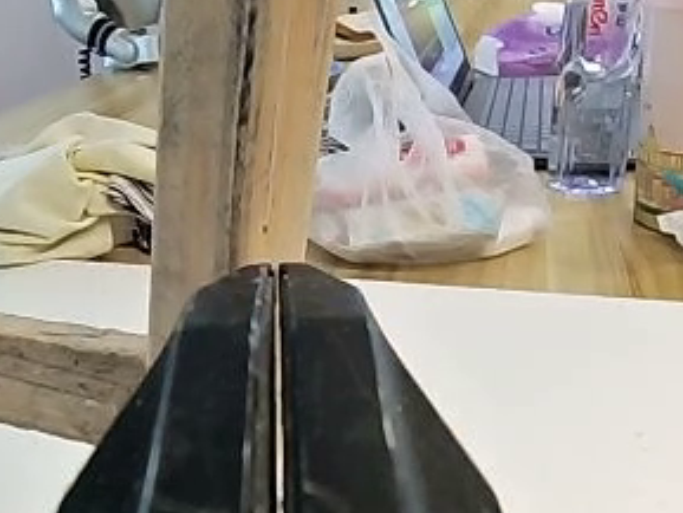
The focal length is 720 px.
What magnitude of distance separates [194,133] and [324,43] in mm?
27

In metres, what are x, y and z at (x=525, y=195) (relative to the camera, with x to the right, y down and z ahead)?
(0.136, -0.046, 0.555)

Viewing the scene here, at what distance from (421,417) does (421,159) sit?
45.4cm

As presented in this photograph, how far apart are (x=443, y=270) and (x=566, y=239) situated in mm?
100

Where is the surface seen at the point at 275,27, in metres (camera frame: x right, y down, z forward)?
(-0.011, -0.036, 0.114)

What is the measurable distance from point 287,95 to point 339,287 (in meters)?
0.04

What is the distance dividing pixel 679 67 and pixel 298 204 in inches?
18.00

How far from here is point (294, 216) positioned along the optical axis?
0.12 m

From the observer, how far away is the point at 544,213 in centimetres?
55.4

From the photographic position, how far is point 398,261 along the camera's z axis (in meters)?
0.51

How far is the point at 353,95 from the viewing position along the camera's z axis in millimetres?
536

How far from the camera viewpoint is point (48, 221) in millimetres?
505

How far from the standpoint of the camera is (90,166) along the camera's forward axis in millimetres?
541

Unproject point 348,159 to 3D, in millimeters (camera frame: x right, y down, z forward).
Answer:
(4, -69, 515)

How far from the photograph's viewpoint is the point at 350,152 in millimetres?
518

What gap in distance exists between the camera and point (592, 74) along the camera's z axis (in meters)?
0.58

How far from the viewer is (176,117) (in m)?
0.12
